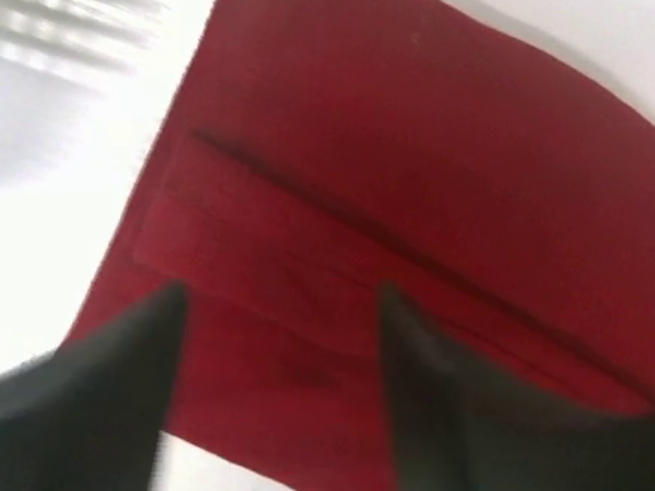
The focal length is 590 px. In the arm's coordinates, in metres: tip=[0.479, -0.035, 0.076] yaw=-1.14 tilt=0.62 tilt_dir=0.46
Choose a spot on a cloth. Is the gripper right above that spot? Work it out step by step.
Cloth: at (422, 143)
Spot straight below the gripper: (288, 230)
Error right in the picture: about 0.044 m
Error up in the picture: about 0.031 m
Picture right, in the arm's axes = (cos(yaw), sin(yaw)) = (cos(-1.14), sin(-1.14)) = (0.418, -0.909)
Picture up, in the arm's axes = (-sin(yaw), cos(yaw)) = (0.909, 0.418)
Move = error right * picture right + error up * picture up = 0.044 * (0.418, -0.909) + 0.031 * (0.909, 0.418) = (0.047, -0.027) m
New position = tip + move = (0.479, -0.035) + (0.047, -0.027) = (0.526, -0.062) m
Length of the move = sqrt(0.047^2 + (-0.027)^2) = 0.054 m
Lined up (within 0.02 m)? 0.054 >= 0.02, so no
